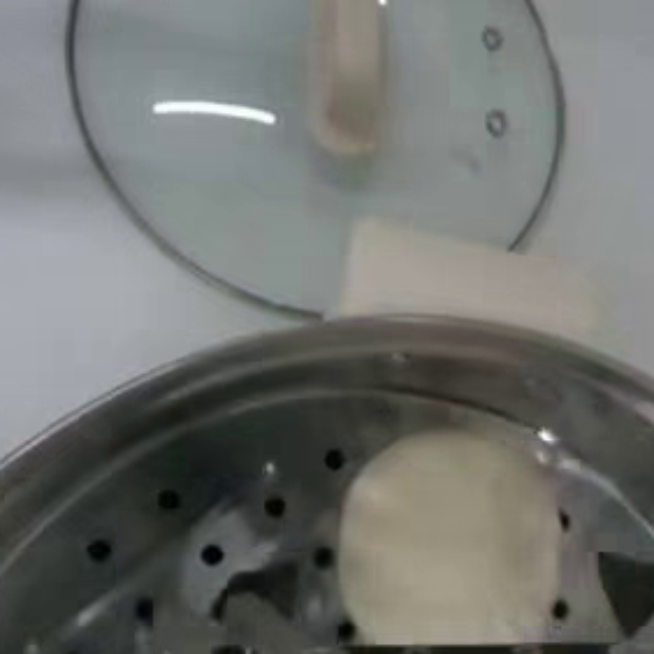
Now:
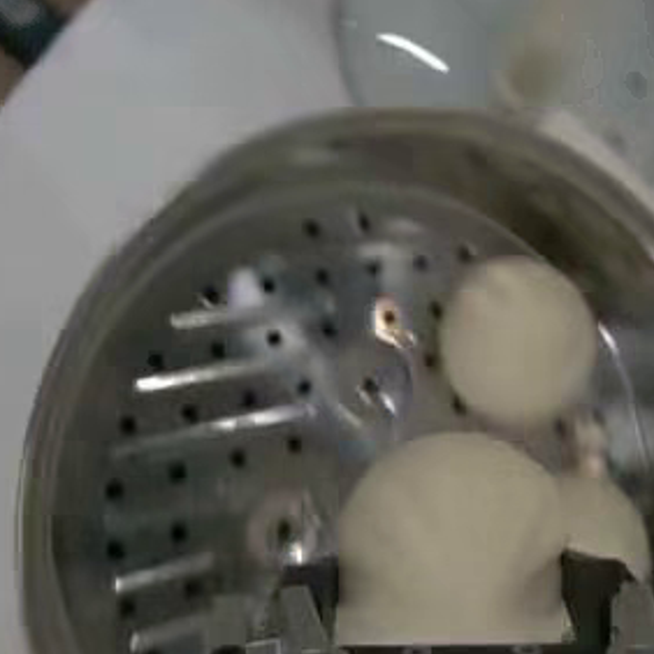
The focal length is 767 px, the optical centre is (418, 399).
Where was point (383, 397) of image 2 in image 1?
out of view
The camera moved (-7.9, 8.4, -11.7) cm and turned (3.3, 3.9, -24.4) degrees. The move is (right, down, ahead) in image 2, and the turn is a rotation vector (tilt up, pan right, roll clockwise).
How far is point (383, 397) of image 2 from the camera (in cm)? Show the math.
Match in image 1: out of view, so can't triangulate
Depth by eye: about 34.9 cm
